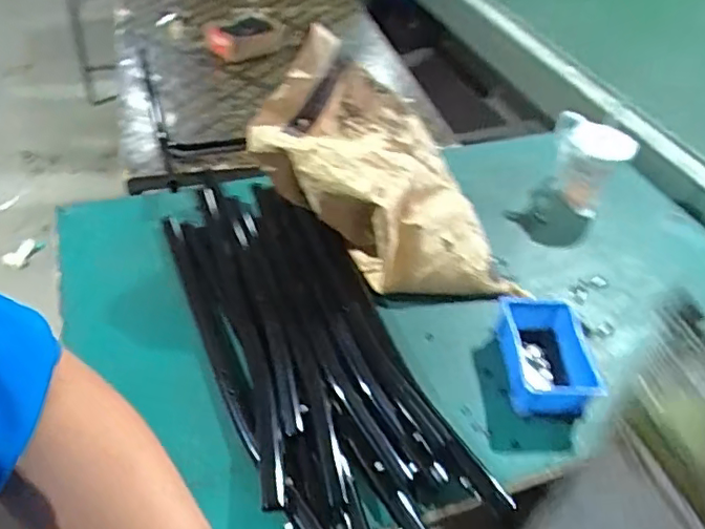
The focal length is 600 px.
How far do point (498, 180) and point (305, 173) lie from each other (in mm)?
501

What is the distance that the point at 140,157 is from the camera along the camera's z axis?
1081 millimetres

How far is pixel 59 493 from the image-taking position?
1.080 feet

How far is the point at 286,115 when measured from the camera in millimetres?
793

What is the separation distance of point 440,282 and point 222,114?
0.61 meters

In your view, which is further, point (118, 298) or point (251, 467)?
point (118, 298)

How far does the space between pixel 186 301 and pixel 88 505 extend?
46.0cm

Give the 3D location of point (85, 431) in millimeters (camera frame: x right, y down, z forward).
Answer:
(-154, 96, 343)

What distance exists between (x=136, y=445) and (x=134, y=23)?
4.313 ft

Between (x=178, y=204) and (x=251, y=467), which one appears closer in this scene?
(x=251, y=467)

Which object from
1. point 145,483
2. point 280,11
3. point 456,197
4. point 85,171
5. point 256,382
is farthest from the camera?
point 85,171

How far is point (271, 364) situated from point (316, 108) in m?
0.33

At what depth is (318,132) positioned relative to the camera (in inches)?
31.48

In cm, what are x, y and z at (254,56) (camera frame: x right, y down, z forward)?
(-22.7, -48.1, 137.5)

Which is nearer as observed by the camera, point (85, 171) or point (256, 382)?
point (256, 382)

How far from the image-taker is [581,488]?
0.473 feet

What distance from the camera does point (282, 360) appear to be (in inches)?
27.96

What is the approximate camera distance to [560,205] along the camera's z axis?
1045 millimetres

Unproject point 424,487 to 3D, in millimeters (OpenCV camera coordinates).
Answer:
(76, 235, 627)

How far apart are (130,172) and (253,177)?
0.843ft

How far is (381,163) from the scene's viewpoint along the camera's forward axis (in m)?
0.78

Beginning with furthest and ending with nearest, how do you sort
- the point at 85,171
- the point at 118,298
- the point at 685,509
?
1. the point at 85,171
2. the point at 118,298
3. the point at 685,509

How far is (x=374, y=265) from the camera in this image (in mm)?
845
